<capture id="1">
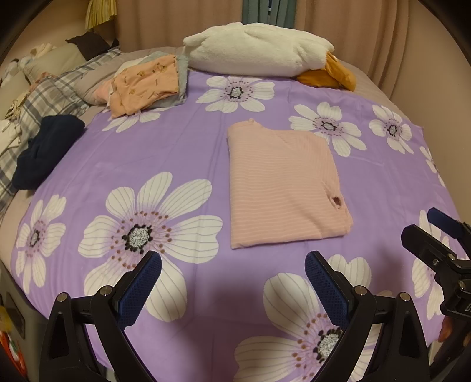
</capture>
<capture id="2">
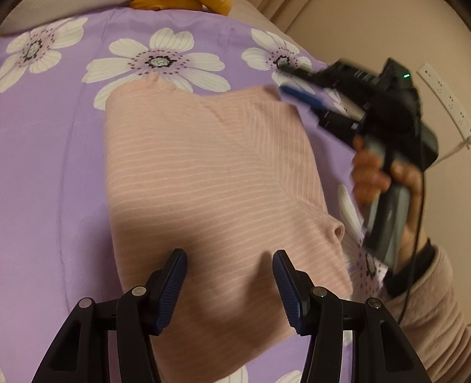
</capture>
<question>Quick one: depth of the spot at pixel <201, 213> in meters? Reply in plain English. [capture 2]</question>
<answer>It's 0.126 m away.</answer>
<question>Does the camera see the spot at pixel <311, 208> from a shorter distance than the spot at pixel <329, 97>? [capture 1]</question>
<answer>Yes</answer>
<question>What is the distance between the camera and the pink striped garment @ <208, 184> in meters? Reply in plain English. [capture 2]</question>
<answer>Its depth is about 0.138 m.</answer>
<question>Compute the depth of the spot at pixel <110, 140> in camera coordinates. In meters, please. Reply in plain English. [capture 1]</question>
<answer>It's roughly 0.394 m from the lens.</answer>
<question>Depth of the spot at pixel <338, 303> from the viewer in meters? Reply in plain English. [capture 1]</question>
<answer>Maybe 0.064 m.</answer>
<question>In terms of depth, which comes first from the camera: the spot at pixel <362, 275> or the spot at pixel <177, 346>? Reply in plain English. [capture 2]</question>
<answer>Pretty sure it's the spot at pixel <177, 346>.</answer>
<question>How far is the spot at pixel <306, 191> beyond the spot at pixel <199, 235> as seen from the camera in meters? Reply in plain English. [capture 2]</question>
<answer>Approximately 0.066 m.</answer>
